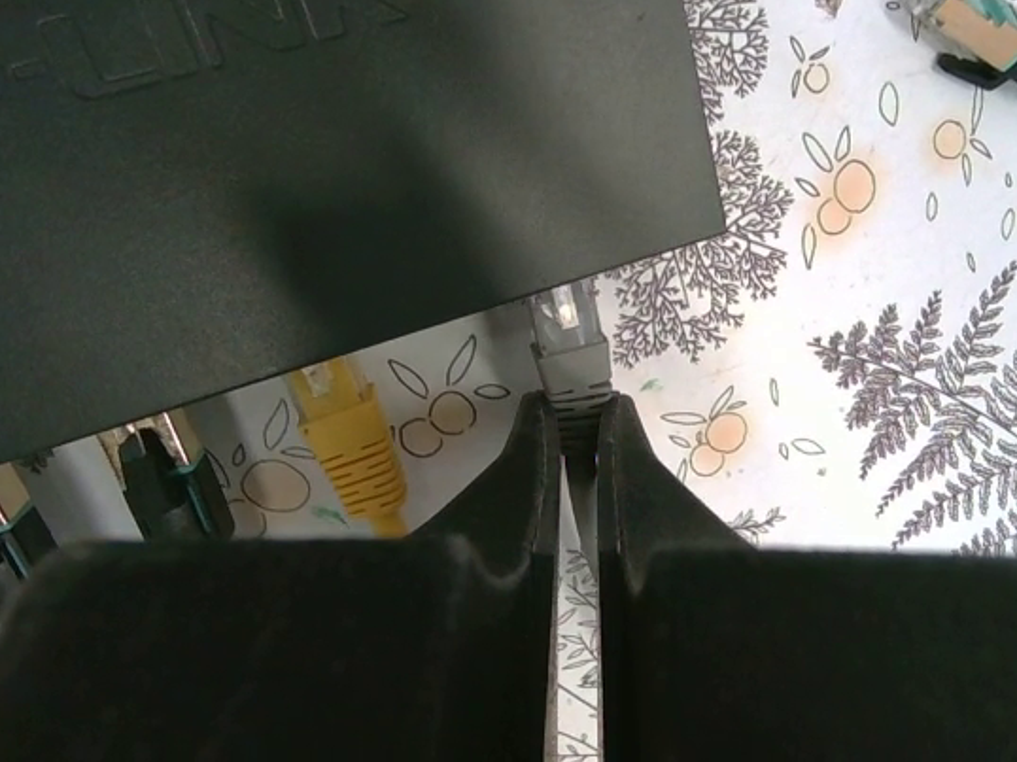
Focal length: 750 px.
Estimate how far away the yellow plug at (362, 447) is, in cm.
12.2
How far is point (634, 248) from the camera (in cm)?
12.0
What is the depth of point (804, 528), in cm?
18.0
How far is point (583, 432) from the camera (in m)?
0.136
